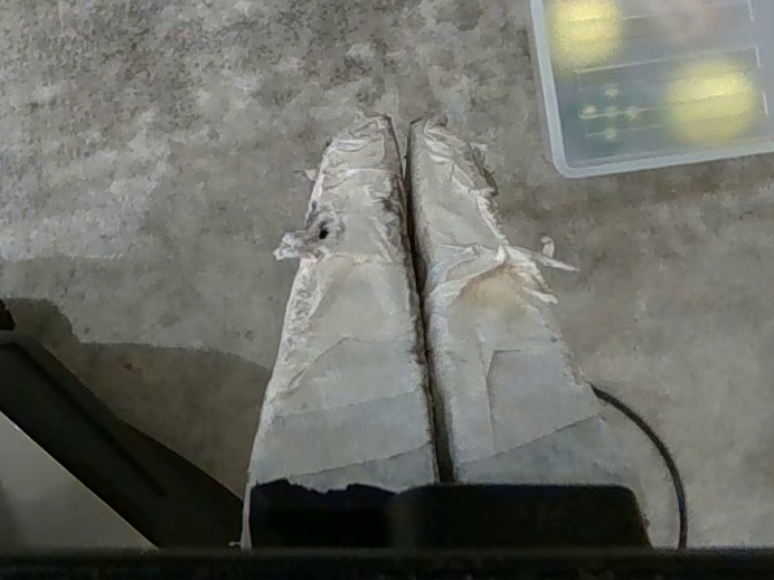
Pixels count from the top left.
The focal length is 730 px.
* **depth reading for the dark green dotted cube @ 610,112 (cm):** 53.1
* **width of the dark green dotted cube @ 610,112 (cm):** 4.6
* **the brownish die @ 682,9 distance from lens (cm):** 52.9
